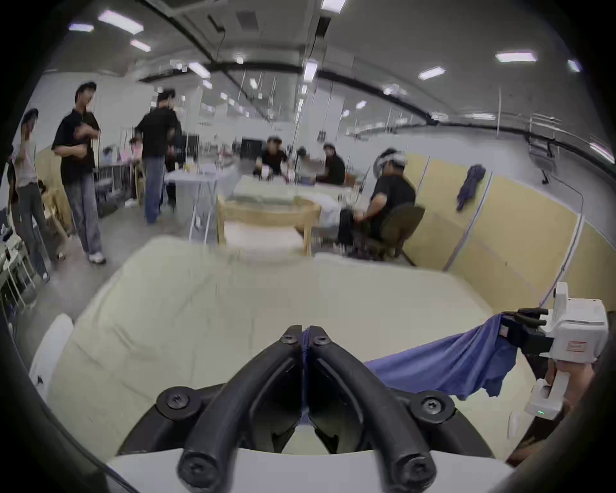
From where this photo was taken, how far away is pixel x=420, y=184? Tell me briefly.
Approximately 204 cm.
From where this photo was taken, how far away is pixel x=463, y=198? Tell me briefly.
Approximately 132 cm.
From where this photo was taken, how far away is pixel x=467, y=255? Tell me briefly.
Approximately 128 cm.
